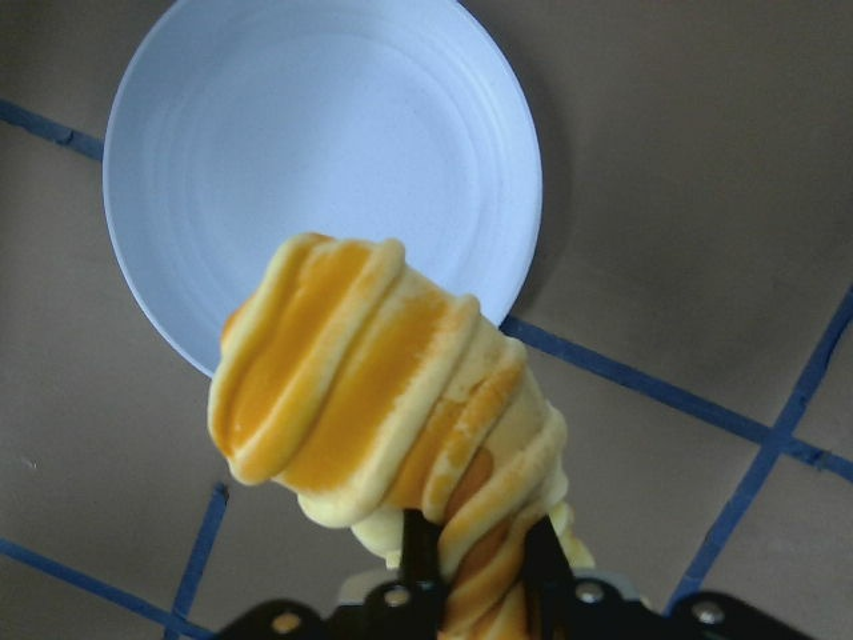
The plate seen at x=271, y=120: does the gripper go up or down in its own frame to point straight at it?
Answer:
up
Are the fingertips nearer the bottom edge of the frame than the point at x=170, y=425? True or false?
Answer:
true
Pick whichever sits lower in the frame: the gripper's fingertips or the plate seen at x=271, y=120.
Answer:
the gripper's fingertips
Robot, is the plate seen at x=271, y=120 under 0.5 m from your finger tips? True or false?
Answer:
true
